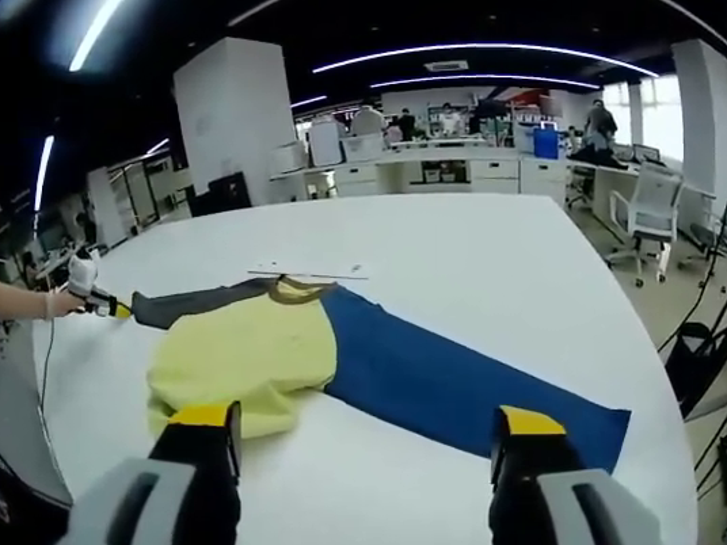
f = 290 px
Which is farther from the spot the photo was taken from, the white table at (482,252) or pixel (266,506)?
The white table at (482,252)
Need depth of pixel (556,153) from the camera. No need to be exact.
173 centimeters
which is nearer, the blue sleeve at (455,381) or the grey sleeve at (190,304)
The blue sleeve
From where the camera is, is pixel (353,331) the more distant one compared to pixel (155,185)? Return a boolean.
False
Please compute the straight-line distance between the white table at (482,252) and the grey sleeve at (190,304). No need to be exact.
59 centimeters
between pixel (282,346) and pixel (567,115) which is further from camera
Pixel (567,115)
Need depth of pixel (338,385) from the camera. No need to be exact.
28 centimeters
